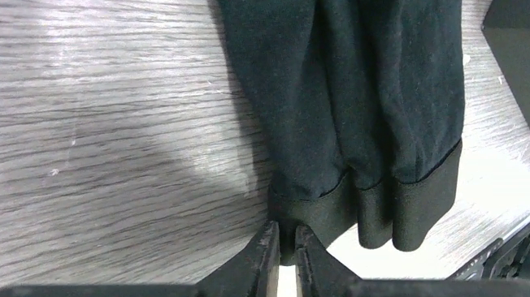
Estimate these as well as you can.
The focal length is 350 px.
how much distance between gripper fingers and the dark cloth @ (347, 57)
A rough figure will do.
Around 3 in.
